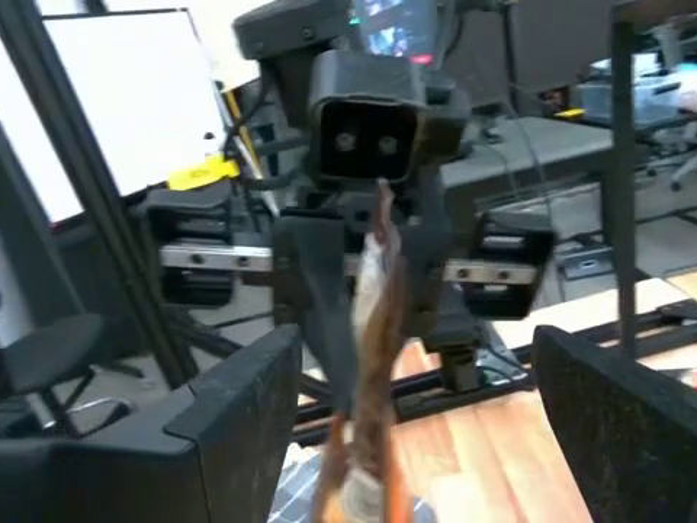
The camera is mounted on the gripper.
Measured in 3D, the distance from the spot at 331,487 to the spot at 143,106 is 2.7 metres.
The distance from the camera to the spot at 651,302 is 0.7 metres.
Weighing the spot at 585,199 against the spot at 145,366 for camera distance, the nearer is the spot at 145,366.
Of the two, the spot at 681,186 and the spot at 426,161, the one nearest the camera is the spot at 426,161.
In the comparison between the spot at 331,487 and the spot at 143,106, the closer to the camera is the spot at 331,487.
Measured in 3D, the distance from the spot at 426,161 to the spot at 145,366 is 2.8 metres.
